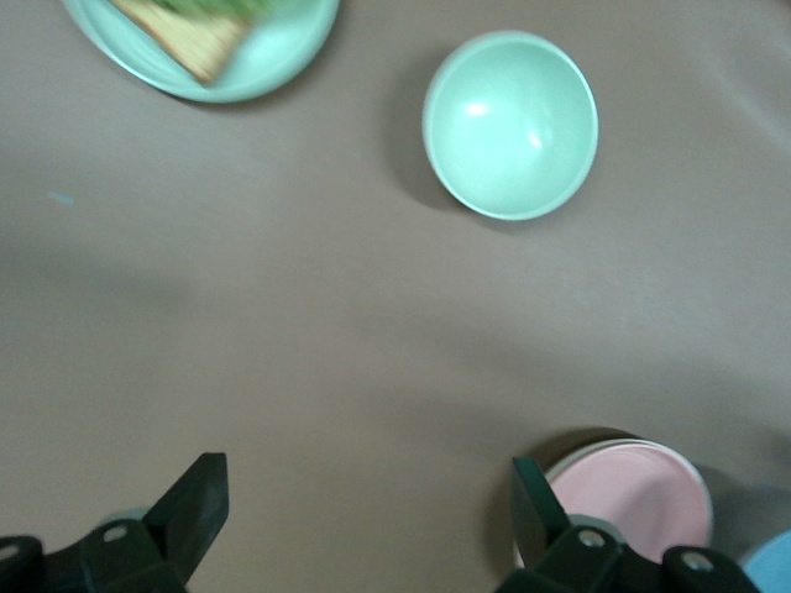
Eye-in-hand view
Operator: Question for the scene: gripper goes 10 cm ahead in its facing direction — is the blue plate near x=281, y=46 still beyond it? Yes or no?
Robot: Yes
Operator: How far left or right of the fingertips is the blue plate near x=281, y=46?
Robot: Left: 0.083 m
